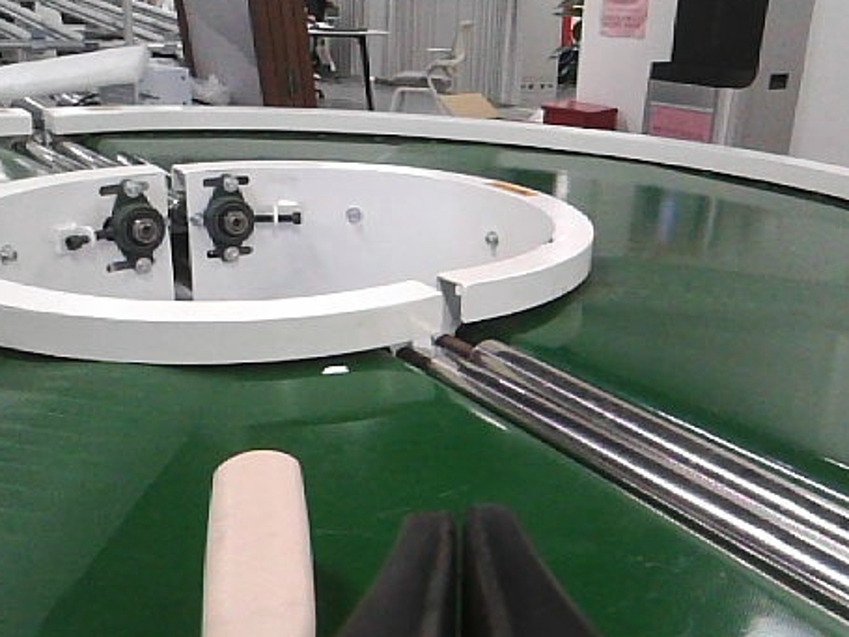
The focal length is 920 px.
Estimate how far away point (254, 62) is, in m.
2.140
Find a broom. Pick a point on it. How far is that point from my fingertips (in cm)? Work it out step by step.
Where the fingertips would meet: pixel (455, 571), depth ≈ 12.0 cm
Broom: pixel (258, 583), depth ≈ 32.4 cm
Forward = object depth - fingertip depth = 32.4 - 12.0 = 20.4 cm
Right of the fingertips ≈ -6.9 cm
Down from the fingertips ≈ 5.5 cm
Distance = sqrt(forward^2 + right^2 + down^2) = sqrt(20.4^2 + (-6.9)^2 + 5.5^2) = 22.2 cm
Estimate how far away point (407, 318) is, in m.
0.687
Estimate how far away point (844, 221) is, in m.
1.223
